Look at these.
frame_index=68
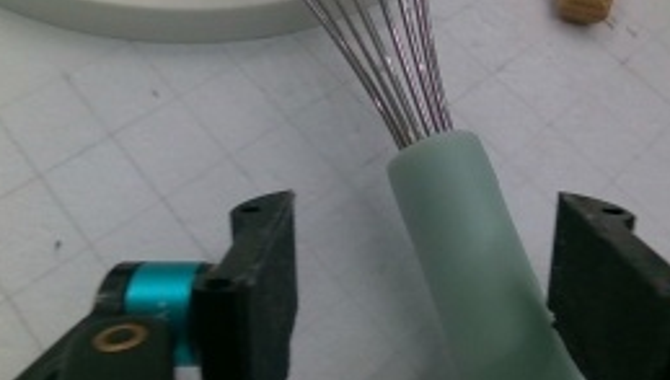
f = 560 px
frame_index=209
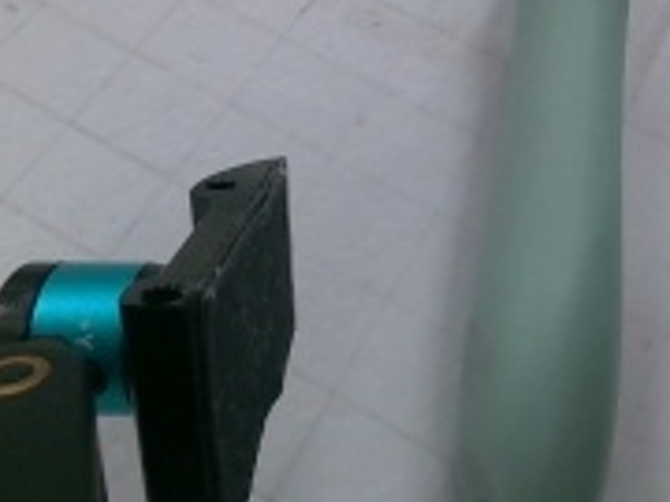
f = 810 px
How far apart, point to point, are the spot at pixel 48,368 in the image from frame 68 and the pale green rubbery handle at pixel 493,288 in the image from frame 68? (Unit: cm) 6.7
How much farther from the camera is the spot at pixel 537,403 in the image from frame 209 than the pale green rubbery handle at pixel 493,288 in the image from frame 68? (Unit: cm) 2.3
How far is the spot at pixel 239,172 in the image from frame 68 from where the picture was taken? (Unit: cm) 14.5
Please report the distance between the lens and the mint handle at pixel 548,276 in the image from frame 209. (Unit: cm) 12.4
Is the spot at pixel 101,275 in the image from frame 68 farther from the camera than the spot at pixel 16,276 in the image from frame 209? Yep
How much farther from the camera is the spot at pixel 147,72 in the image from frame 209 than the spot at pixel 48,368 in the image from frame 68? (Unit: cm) 9.4
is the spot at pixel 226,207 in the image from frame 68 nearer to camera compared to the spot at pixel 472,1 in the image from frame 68 Yep
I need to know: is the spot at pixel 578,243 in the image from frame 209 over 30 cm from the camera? Nope
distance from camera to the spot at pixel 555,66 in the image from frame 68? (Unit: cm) 17.2
